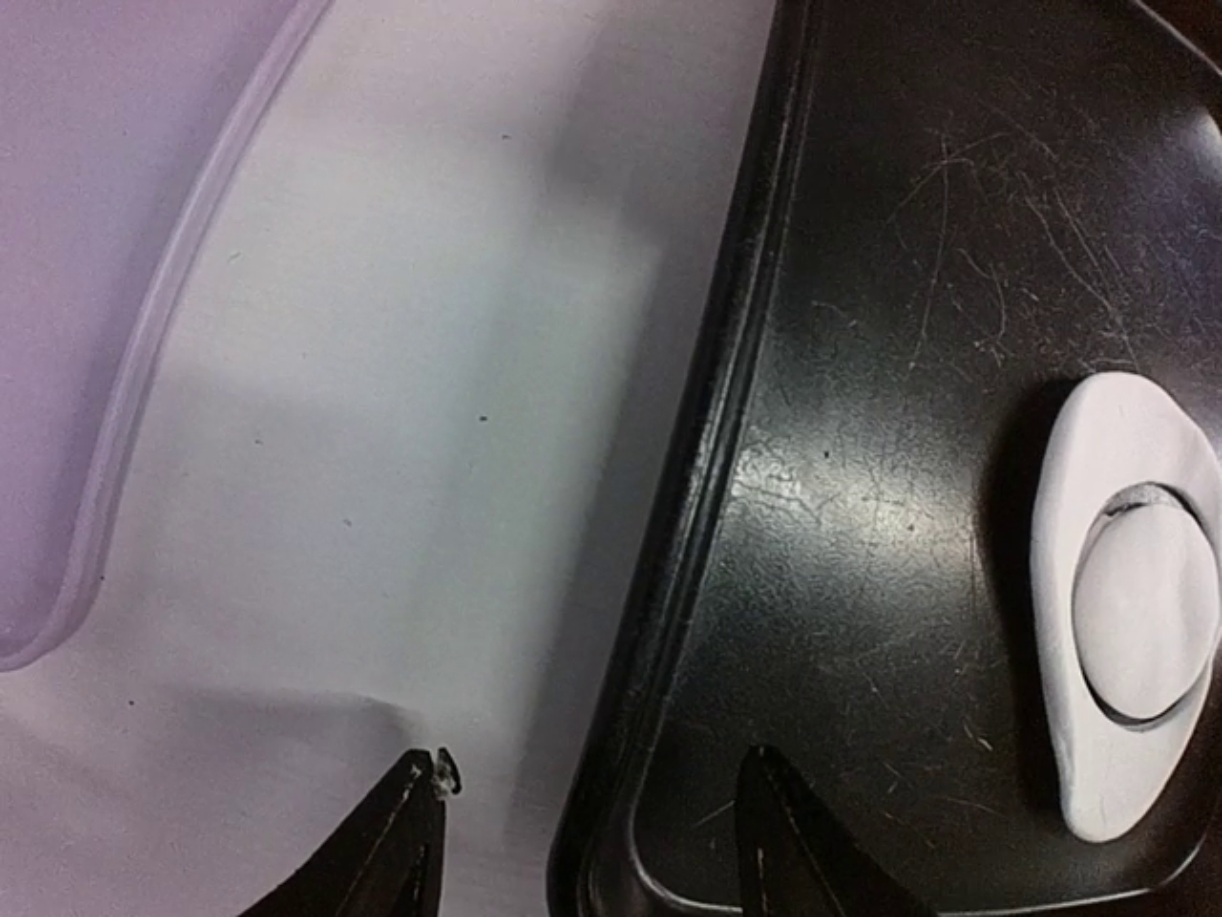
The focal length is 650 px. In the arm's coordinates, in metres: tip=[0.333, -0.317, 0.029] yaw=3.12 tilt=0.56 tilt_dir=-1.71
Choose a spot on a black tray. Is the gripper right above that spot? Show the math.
Black tray: at (978, 211)
Where the gripper would land: (588, 774)
Offset right in the image ≈ 0.094 m
Offset up in the image ≈ 0.113 m
Image right, in the arm's axes = (cos(yaw), sin(yaw)) = (cos(3.12), sin(3.12)) = (-1.000, 0.022)
Image up, in the arm's axes = (-sin(yaw), cos(yaw)) = (-0.022, -1.000)
Move = offset right * image right + offset up * image up = 0.094 * (-1.000, 0.022) + 0.113 * (-0.022, -1.000) = (-0.096, -0.111) m
Goal = tip + move = (0.333, -0.317) + (-0.096, -0.111) = (0.237, -0.428) m
Distance to move = sqrt((-0.096)^2 + (-0.111)^2) = 0.147 m
Lined up (within 0.02 m)? 0.147 >= 0.02, so no
